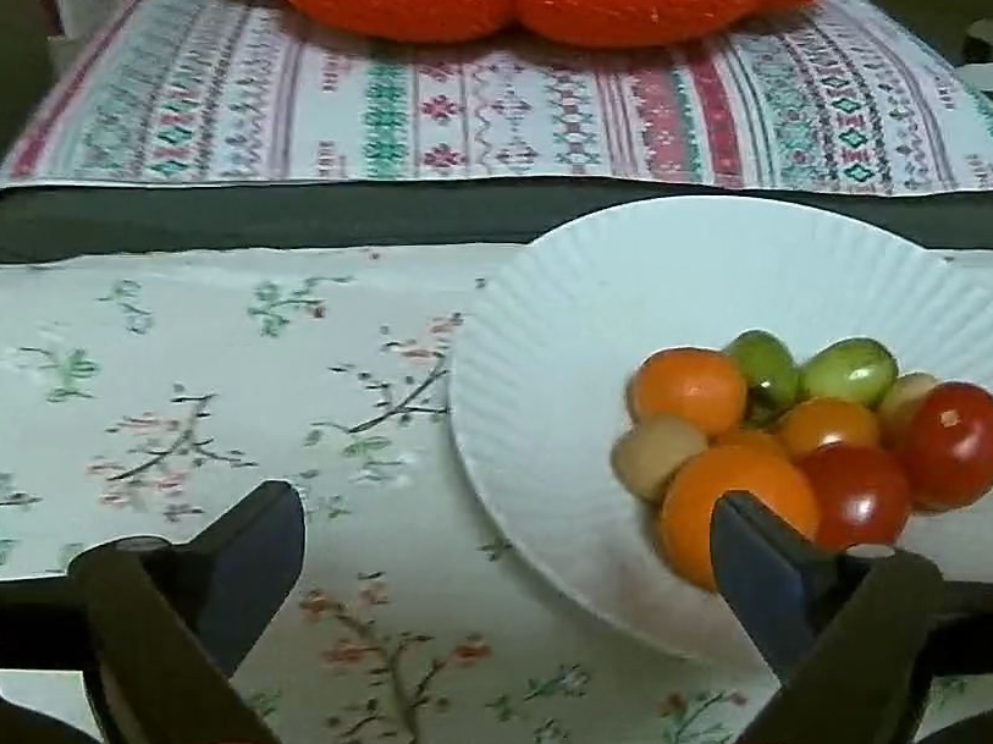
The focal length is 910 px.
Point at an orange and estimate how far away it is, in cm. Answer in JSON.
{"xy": [700, 386], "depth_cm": 27.9}
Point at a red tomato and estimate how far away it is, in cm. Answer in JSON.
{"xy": [950, 447], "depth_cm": 24.5}
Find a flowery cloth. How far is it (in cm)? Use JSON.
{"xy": [21, 419], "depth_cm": 28.8}
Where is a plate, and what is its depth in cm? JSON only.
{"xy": [557, 331], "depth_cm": 31.2}
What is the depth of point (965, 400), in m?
0.250
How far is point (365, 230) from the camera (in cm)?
37.9
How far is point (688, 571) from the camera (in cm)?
23.2
